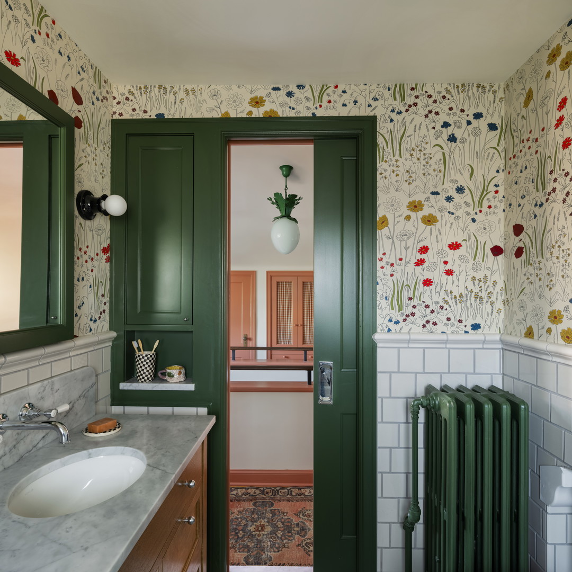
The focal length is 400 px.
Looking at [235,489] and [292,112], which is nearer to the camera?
[292,112]

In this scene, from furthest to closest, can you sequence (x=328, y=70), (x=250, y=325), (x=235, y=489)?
(x=250, y=325) → (x=235, y=489) → (x=328, y=70)

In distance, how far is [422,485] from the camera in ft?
6.06

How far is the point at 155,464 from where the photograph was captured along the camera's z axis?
1242mm

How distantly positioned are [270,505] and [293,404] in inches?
27.9

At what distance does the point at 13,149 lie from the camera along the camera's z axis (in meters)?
1.23

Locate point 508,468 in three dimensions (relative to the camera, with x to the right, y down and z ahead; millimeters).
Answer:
(811, 666, 1470)

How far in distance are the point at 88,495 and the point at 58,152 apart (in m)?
1.19

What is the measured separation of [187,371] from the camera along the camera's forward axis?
2000 millimetres

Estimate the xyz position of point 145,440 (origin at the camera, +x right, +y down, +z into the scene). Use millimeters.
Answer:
(-500, 553, 1442)

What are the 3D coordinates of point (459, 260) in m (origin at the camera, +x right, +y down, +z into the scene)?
(0.80, -0.12, 1.86)

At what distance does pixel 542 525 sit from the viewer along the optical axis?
1.50 metres

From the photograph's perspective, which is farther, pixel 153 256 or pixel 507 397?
pixel 153 256

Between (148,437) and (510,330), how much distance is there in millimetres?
1571

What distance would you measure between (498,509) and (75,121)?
7.35ft

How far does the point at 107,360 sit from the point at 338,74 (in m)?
1.68

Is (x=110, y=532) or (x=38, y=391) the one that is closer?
(x=110, y=532)

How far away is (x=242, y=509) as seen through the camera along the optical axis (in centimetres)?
270

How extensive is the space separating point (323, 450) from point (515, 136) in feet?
5.49

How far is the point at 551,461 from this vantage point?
4.82 ft

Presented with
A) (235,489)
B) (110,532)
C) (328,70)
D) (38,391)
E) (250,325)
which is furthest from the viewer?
(250,325)

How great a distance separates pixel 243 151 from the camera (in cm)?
313

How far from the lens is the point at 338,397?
1.95 m
